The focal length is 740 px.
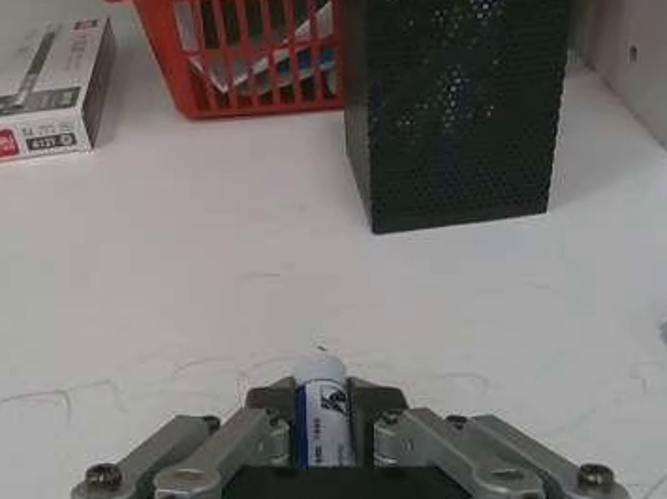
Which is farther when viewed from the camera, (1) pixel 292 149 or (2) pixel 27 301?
(1) pixel 292 149

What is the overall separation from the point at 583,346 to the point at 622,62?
18.6cm

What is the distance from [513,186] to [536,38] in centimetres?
6.0

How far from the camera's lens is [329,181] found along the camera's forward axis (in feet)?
1.091

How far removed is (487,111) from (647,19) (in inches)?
4.85

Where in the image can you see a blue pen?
(318, 408)

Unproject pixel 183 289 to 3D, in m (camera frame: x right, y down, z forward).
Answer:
(-0.057, 0.015, 0.278)

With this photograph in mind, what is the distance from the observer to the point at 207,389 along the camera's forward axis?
0.236 meters

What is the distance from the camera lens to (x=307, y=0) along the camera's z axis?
34.1cm

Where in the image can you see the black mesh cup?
[455, 68]

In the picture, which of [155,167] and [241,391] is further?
[155,167]

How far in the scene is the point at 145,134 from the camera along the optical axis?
382 millimetres

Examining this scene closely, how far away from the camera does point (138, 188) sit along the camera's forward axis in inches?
13.33

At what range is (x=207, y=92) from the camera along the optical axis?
0.373 meters

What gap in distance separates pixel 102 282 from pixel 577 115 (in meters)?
0.239

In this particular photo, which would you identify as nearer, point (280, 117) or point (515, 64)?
point (515, 64)

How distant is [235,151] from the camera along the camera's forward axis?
36.1cm

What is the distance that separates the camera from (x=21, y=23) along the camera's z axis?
50.2 centimetres

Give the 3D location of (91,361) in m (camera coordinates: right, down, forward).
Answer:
(-0.084, 0.039, 0.249)
